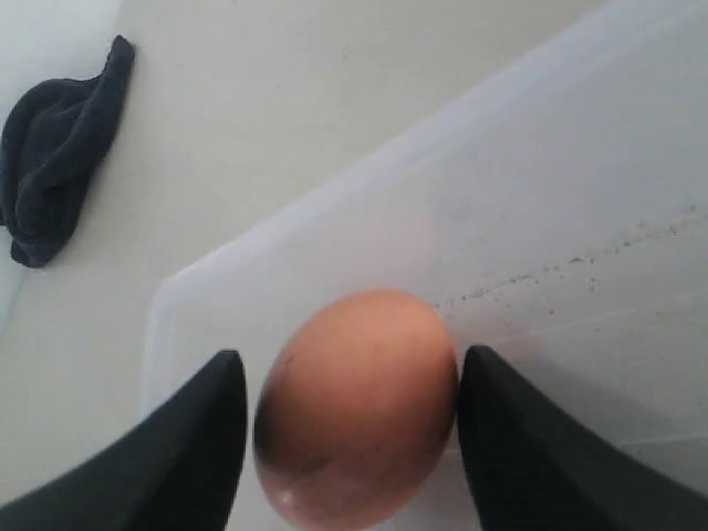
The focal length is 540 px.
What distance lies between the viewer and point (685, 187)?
11.3 cm

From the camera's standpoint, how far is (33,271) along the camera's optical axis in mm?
501

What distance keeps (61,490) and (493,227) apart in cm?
11.2

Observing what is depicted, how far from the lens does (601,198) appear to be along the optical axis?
0.126 metres

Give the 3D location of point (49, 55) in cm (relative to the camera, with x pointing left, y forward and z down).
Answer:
(27.0, 49.0, -16.6)

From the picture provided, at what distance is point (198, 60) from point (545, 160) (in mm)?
271

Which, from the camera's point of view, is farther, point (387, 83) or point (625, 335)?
point (387, 83)

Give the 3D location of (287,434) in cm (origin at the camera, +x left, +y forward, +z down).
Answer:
(1.2, 10.3, 3.6)

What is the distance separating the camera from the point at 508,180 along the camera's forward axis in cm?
14.6

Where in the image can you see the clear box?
[576, 200]

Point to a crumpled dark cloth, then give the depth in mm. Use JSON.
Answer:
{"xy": [55, 155], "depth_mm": 408}

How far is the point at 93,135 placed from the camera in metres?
0.419

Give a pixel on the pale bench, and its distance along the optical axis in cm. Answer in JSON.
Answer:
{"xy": [332, 101], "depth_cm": 22.2}

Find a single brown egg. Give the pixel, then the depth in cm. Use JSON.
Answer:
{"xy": [356, 404], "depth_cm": 9.9}

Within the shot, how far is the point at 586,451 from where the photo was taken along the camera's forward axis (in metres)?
0.077

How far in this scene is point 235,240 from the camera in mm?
247

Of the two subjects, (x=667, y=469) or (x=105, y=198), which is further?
(x=105, y=198)

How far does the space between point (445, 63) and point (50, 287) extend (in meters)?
0.396

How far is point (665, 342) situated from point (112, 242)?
0.343 meters

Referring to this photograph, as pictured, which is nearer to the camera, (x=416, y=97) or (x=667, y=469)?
(x=667, y=469)

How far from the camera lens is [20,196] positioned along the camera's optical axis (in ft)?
1.342
